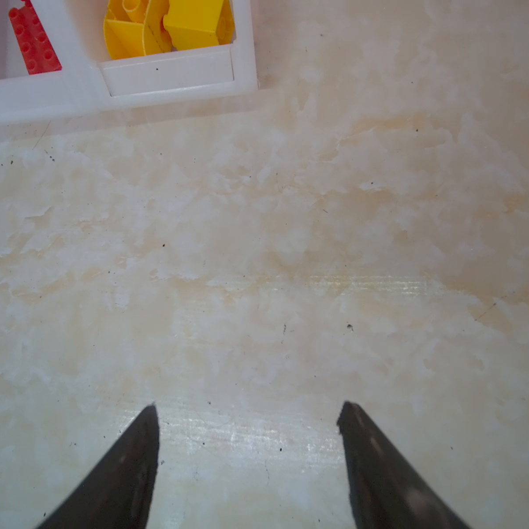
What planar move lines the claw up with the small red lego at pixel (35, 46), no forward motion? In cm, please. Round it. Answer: left: 17 centimeters, up: 12 centimeters
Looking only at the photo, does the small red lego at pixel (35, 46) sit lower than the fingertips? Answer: no
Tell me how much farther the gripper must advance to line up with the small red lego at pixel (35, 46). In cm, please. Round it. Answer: approximately 23 centimeters
